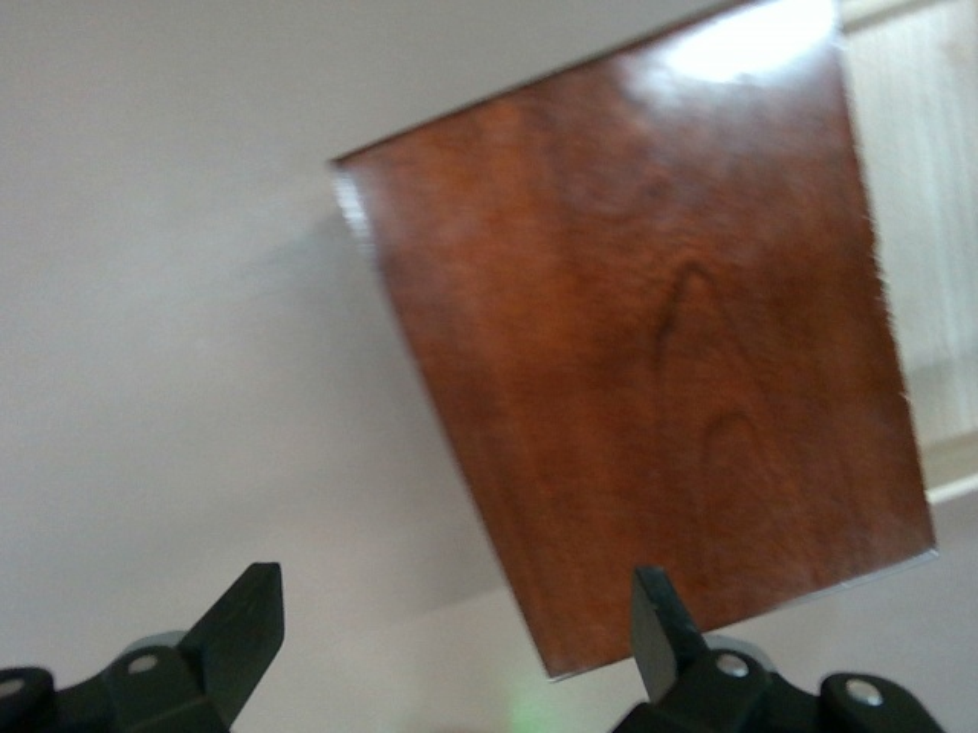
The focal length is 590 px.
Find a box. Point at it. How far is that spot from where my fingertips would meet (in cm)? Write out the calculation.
Where the fingertips would meet: at (456, 596), depth ~ 16.4 cm
Box: at (657, 321), depth ~ 32.3 cm
Forward = object depth - fingertip depth = 32.3 - 16.4 = 15.9 cm
Right of the fingertips ~ 10.0 cm
Down from the fingertips ~ -9.0 cm
Straight-line distance = sqrt(forward**2 + right**2 + down**2) = sqrt(15.9**2 + 10.0**2 + (-9.0)**2) = 20.8 cm
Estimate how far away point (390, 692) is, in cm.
64.4
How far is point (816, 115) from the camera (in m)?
0.295
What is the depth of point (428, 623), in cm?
62.1
